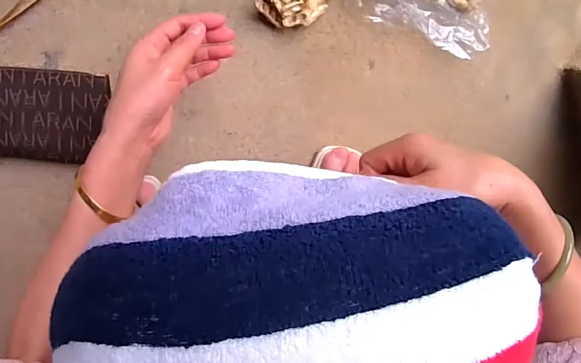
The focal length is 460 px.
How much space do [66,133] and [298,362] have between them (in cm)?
40.2

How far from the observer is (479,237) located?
182 millimetres

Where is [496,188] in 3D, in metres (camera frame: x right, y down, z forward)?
(0.139, 0.005, 0.287)

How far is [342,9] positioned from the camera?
481 millimetres

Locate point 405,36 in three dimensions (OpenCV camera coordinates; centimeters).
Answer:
(13.7, -17.0, 50.8)

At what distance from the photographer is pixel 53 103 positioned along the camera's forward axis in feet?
1.428

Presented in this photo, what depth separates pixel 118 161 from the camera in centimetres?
32.0

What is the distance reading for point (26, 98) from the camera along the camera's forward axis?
42.5 centimetres

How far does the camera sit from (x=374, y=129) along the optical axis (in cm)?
55.8

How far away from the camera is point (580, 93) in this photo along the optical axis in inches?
22.00

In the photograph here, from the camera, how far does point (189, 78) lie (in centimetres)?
38.9

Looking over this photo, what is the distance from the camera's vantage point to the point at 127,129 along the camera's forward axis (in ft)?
1.038

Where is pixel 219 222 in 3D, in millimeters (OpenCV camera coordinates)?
(-29, 17, 188)

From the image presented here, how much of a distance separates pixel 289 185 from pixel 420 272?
3.04 inches
